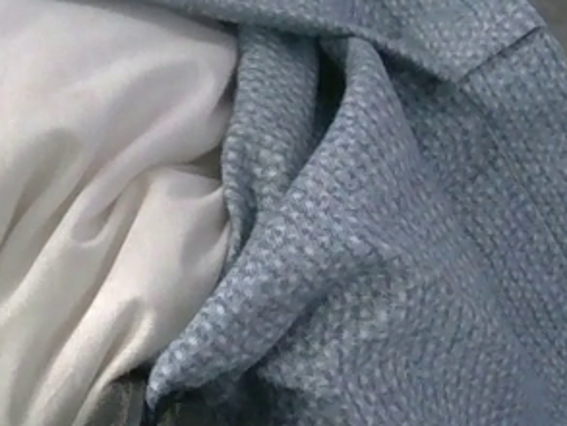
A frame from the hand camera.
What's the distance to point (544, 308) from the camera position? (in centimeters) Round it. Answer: 18
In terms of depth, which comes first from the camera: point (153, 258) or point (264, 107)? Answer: point (153, 258)
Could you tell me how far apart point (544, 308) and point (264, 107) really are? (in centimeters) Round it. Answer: 8
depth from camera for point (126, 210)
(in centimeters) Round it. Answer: 14
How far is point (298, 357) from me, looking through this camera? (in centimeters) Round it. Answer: 13
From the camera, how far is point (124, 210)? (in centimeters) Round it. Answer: 14
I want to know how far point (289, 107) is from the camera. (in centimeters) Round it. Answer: 16
